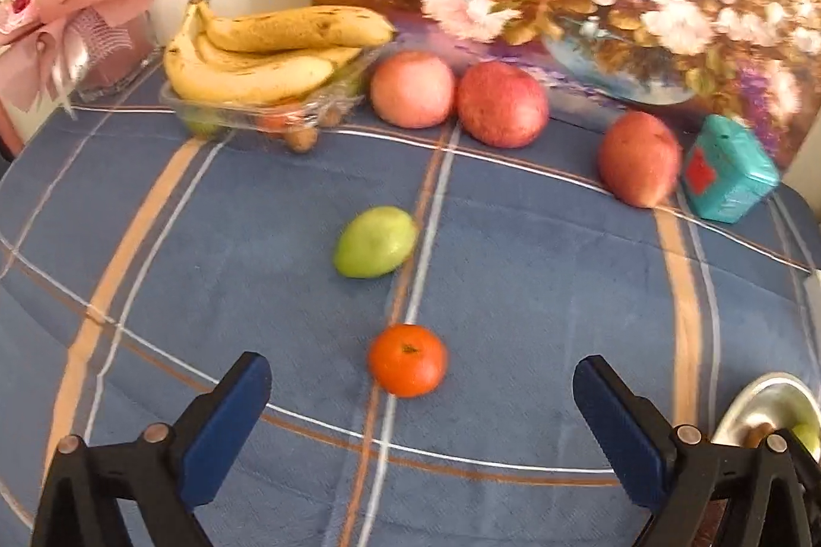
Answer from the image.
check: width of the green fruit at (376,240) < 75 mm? Yes
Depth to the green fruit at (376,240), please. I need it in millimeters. 213 mm, roughly.
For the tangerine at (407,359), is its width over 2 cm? Yes
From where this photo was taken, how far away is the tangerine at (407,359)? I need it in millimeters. The camera is 177 mm from the tangerine at (407,359).
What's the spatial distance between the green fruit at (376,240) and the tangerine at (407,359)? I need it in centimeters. Looks like 7 cm.
